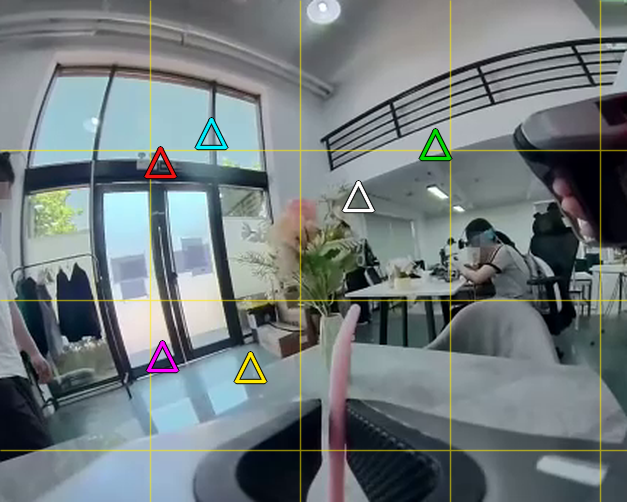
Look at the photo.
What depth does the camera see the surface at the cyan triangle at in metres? approximately 3.37 m
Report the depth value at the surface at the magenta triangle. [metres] approximately 2.36 m
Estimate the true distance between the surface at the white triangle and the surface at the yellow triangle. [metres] approximately 4.36 m
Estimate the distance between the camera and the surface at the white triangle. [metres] approximately 5.22 m
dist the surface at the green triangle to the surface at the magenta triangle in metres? approximately 4.72 m
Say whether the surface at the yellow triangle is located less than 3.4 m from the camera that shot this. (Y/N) Y
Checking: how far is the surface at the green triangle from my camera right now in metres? approximately 2.88 m
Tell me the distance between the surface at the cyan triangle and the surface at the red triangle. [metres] approximately 1.04 m
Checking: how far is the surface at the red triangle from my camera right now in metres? approximately 2.70 m
